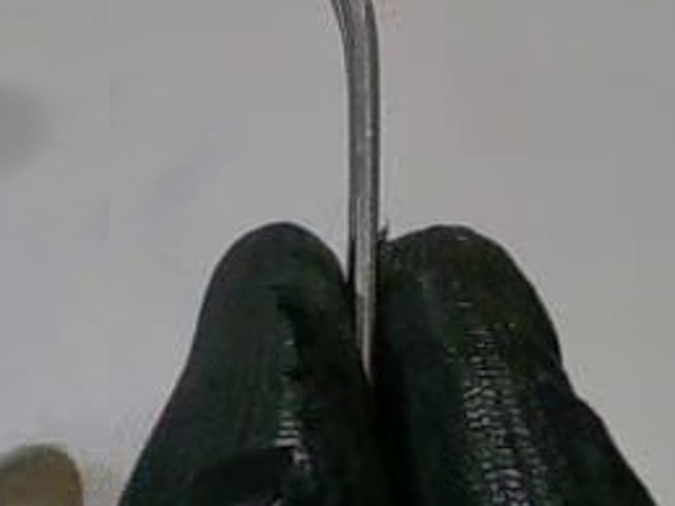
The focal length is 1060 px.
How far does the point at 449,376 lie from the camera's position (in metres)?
0.073

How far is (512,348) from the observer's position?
2.91 inches

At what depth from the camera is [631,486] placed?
0.066 m

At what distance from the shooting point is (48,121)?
39.2 cm

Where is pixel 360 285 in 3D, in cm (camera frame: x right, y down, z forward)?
(0.2, 0.3, 8.9)

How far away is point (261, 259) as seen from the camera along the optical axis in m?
0.083

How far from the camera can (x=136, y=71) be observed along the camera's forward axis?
0.418m

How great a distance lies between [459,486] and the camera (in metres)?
0.066

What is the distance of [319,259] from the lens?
8.4cm

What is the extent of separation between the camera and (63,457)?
9.90 inches
